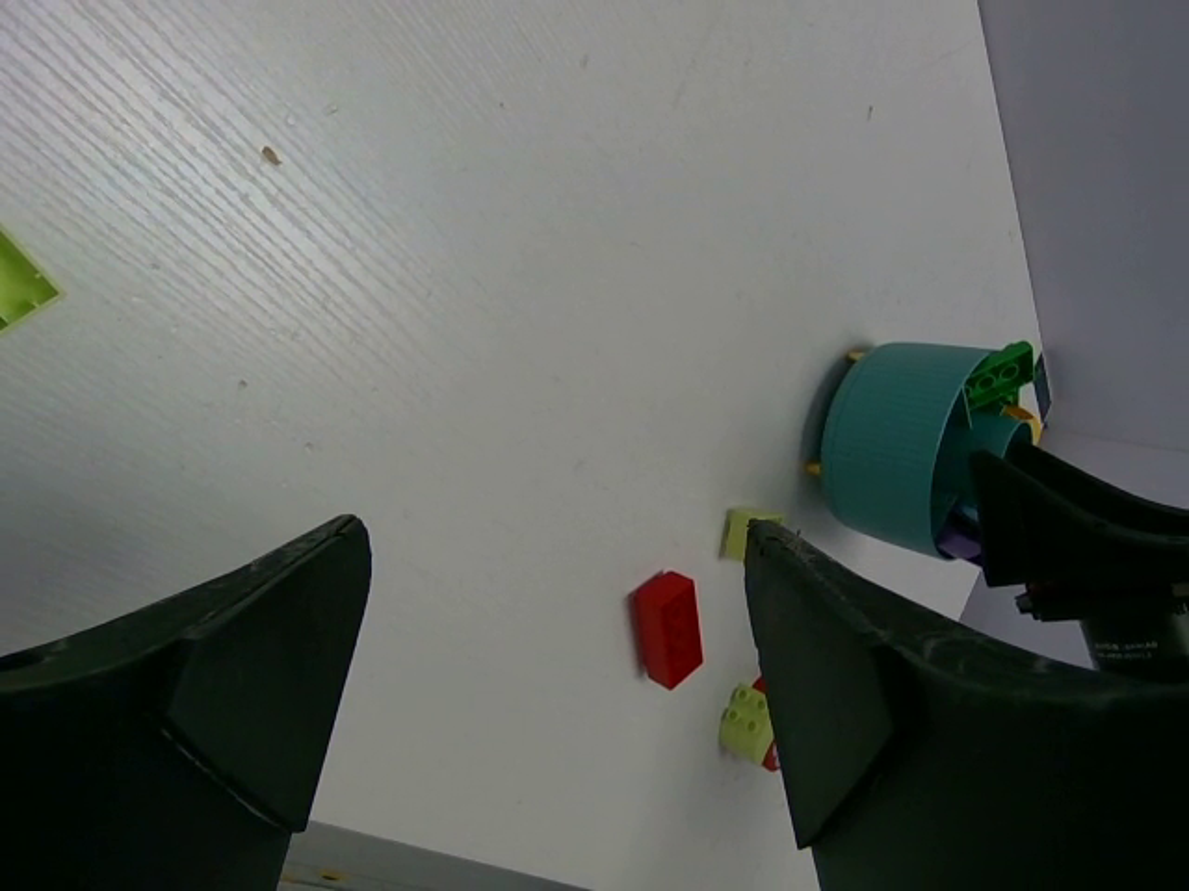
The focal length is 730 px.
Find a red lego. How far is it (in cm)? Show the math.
Pixel: (666, 630)
Endpoints: (660, 574), (674, 685)
Size in the image = √((674 − 660)² + (685 − 574)²) = 112 px
Actual size ≈ 6.9 cm
Depth = focal length × actual size ÷ size in the image = 730 × 6.9 ÷ 112 = 45.0 cm
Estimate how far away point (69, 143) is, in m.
0.21
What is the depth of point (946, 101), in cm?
55.8
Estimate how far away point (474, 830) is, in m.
0.39
